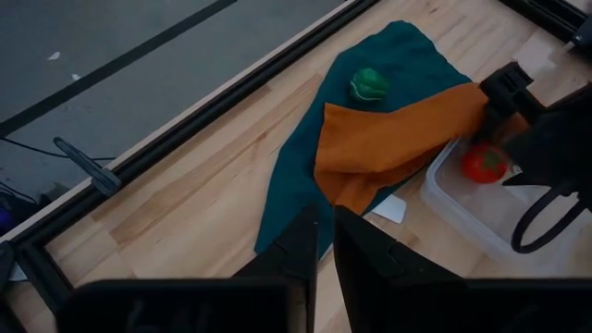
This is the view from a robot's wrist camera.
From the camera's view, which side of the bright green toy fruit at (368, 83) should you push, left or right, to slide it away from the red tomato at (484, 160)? right
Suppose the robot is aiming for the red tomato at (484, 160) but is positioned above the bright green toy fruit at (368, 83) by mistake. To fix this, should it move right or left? right
